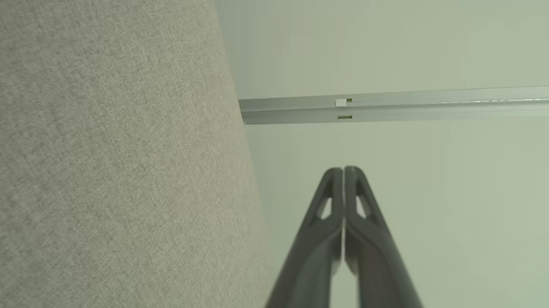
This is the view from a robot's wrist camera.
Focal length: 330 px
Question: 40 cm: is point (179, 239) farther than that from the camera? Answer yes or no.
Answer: no

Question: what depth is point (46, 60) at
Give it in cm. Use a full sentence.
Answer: From where the picture was taken, point (46, 60) is about 16.9 cm away.

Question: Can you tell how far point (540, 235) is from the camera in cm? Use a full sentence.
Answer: The distance from the camera to point (540, 235) is 74.2 cm.

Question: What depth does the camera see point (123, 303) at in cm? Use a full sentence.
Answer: Along the camera's viewing axis, point (123, 303) is 20.9 cm out.

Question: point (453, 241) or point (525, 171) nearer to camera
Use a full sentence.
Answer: Comparing how far point (453, 241) and point (525, 171) are from the camera, the nearer is point (525, 171).

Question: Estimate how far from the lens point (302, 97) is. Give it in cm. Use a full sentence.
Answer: Looking through the camera, point (302, 97) is about 72.7 cm away.

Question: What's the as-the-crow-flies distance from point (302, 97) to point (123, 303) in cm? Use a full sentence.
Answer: Measured point to point, point (302, 97) and point (123, 303) are 58.2 cm apart.

